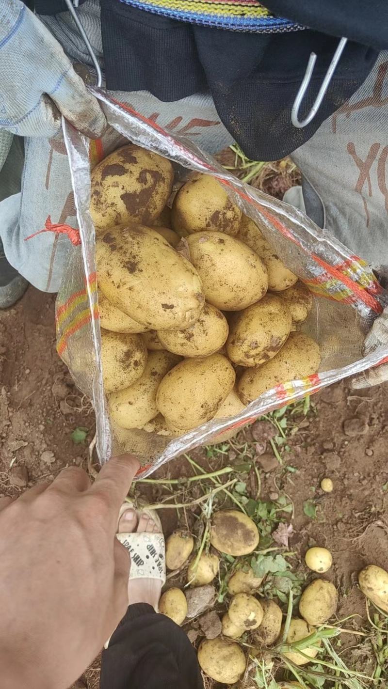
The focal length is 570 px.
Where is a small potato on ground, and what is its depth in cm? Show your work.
Location: (222, 660)
Edge pixels: (201, 643), (242, 676)
Apparent span = sqrt((242 - 201)^2 + (676 - 643)^2) = 53 px
Physical span ≈ 8.5 cm
Depth = focal length * physical span / apparent span = 570 * 8.5 / 53 = 91.4 cm
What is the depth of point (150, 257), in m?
0.62
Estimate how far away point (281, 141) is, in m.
0.63
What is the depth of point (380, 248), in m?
0.77
